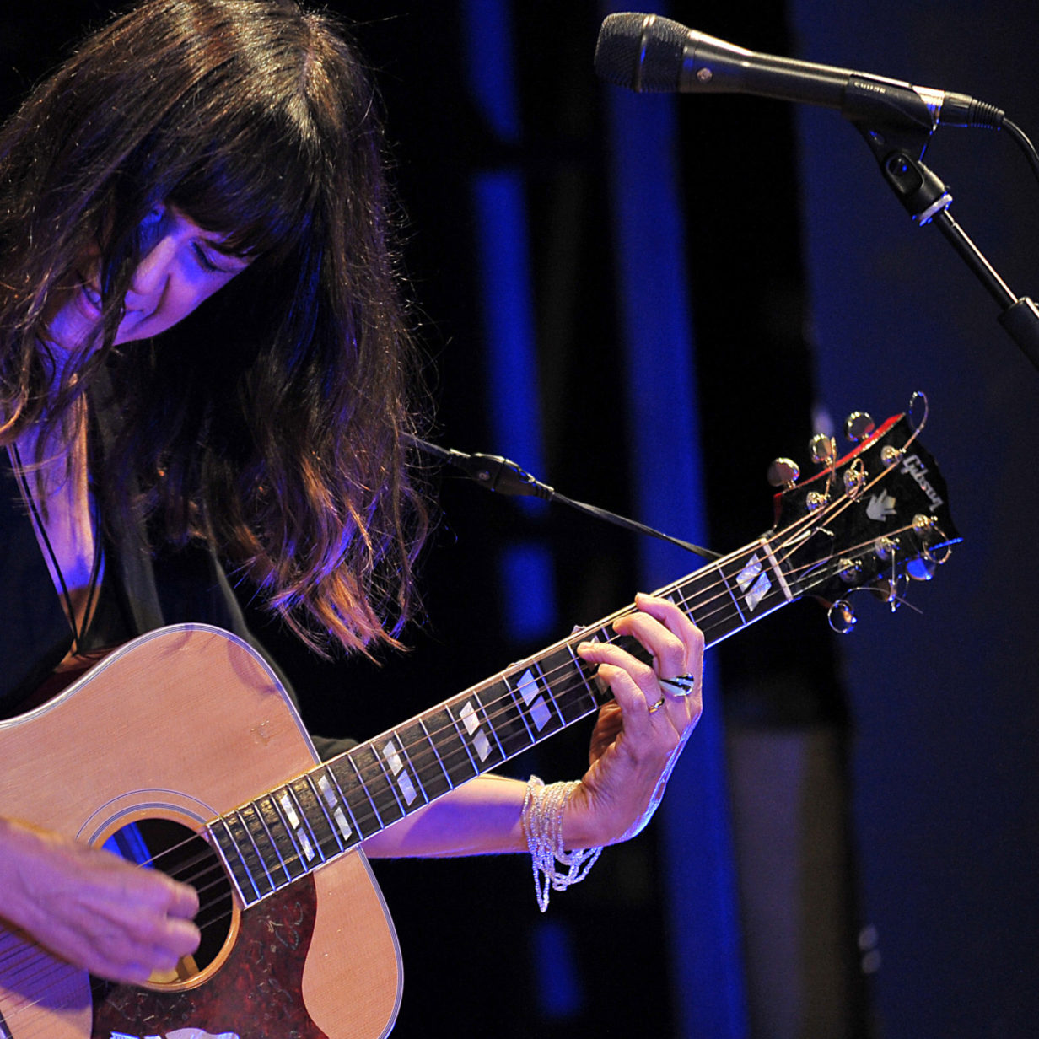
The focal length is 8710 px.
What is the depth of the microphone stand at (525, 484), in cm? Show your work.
Edges: (402, 437), (713, 559)
Physical span across the view ≈ 20.3 cm
Apparent span = √((713 − 402)² + (559 − 437)²) = 334 px
Depth = focal length × physical span / apparent span = 8710 × 20.3 / 334 = 529.4 cm
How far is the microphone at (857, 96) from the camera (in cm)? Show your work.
Edges: (594, 54), (1002, 111)
Physical span across the view ≈ 24.1 cm
Apparent span = √((1002 − 594)² + (111 − 54)²) = 412 px
Depth = focal length × physical span / apparent span = 8710 × 24.1 / 412 = 509.5 cm
